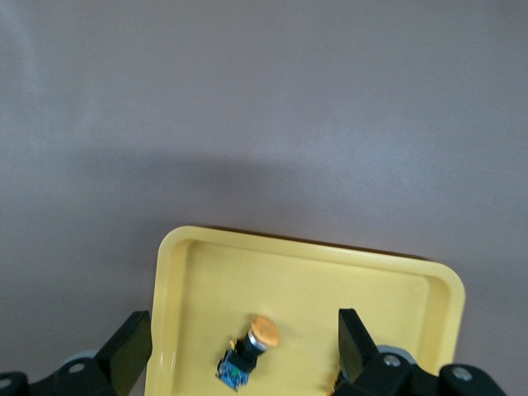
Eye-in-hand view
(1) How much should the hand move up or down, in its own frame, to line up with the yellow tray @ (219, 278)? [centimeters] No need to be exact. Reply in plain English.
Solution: The TCP, moving up or down in the tool frame to center on the yellow tray @ (219, 278), needs to go 6 centimeters down.
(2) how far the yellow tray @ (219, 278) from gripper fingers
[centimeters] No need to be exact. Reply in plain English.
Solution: The gap between the jaw tips and the yellow tray @ (219, 278) is about 22 centimeters.
